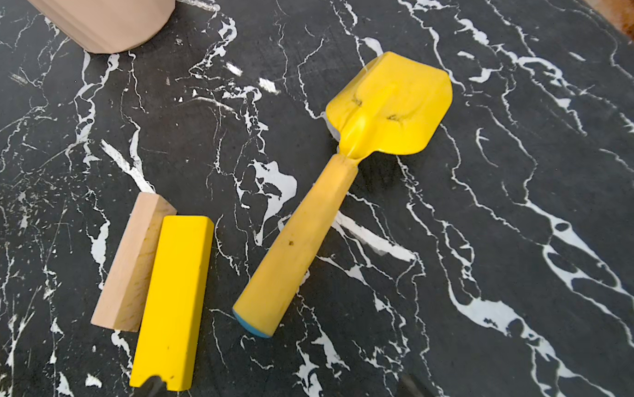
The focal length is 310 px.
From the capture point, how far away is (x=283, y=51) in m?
0.254

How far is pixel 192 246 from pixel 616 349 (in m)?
0.223

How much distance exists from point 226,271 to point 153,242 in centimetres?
4.8

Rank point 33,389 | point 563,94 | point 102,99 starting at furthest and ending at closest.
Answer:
1. point 102,99
2. point 563,94
3. point 33,389

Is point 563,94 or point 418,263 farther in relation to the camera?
point 563,94

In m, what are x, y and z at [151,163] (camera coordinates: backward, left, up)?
(-0.220, 0.124, 0.024)

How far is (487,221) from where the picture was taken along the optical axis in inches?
7.56

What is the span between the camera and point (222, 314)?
0.177 meters

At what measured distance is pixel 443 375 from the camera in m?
0.162

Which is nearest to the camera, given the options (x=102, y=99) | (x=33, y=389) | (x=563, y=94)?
(x=33, y=389)

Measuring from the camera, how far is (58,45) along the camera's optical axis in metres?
0.279

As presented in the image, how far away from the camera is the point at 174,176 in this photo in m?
0.215

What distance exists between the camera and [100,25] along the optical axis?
235 millimetres

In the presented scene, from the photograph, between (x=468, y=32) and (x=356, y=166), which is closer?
(x=356, y=166)

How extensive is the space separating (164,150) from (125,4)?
0.378ft

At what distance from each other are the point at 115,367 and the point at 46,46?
29.4 cm

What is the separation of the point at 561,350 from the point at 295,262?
13.7cm

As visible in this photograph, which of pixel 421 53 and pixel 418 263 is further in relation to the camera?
pixel 421 53

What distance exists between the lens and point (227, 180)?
0.694ft

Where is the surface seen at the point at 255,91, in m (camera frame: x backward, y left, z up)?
(-0.240, 0.049, 0.077)

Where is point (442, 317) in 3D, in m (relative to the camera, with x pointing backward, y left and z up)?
(-0.172, -0.066, -0.060)

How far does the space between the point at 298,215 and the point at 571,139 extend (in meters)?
0.175

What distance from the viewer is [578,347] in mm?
165
